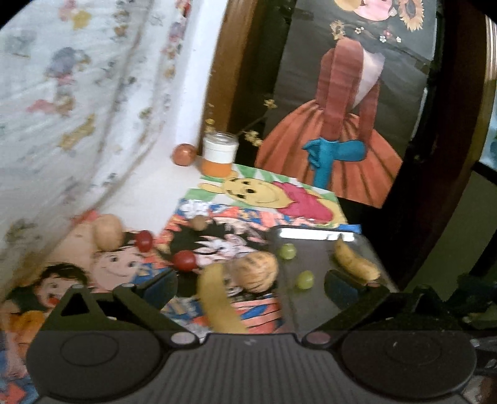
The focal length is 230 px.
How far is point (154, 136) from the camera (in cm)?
45.7
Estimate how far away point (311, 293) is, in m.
0.312
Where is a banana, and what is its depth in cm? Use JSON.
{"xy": [354, 264], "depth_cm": 34.8}
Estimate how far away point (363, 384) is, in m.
0.036
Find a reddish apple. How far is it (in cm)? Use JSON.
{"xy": [184, 154], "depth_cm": 58.9}
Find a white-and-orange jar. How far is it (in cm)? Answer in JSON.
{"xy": [219, 155], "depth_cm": 55.4}
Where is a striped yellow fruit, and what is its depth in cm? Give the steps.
Pixel: (256, 272)
Endpoints: (233, 270), (277, 273)
Apparent size = √((277 - 233)² + (273 - 270)²) = 44 px
True size ≈ 5.7 cm
Depth = focal length · true size / apparent size = 230 · 5.7 / 44 = 29.8 cm
